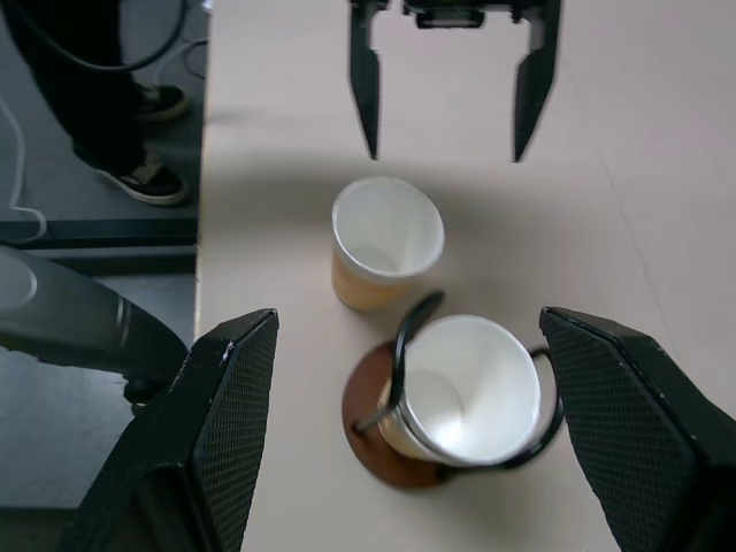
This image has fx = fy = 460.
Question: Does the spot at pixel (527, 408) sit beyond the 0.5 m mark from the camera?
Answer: No.

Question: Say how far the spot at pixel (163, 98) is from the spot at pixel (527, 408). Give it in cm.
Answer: 118.2

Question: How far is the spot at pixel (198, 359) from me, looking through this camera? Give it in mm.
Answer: 74

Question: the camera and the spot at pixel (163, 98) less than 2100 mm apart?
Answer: Yes.

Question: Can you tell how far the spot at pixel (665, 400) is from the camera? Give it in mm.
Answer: 65

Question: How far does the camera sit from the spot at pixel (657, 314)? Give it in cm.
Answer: 40.0

